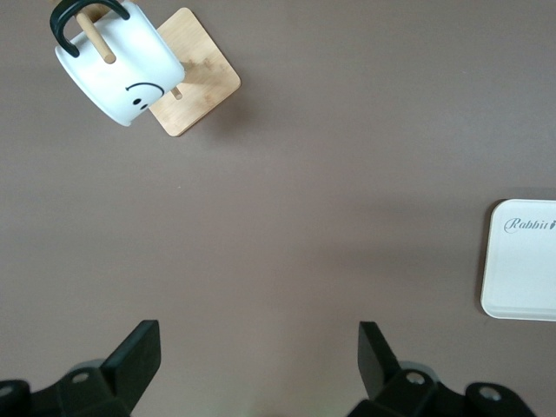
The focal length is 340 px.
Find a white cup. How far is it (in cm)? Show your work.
Position in the image: (124, 87)
Opposite edges: (74, 81), (147, 19)
Apparent size = sqrt((147 - 74)^2 + (81 - 19)^2) = 96 px
Physical size ≈ 9.0 cm
Distance = focal length * physical size / apparent size = 340 * 9.0 / 96 = 31.9 cm
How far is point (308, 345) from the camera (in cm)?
65.4
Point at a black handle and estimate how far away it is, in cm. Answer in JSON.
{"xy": [56, 22], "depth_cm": 28.1}
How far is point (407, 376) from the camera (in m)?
0.106
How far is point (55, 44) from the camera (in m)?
0.596
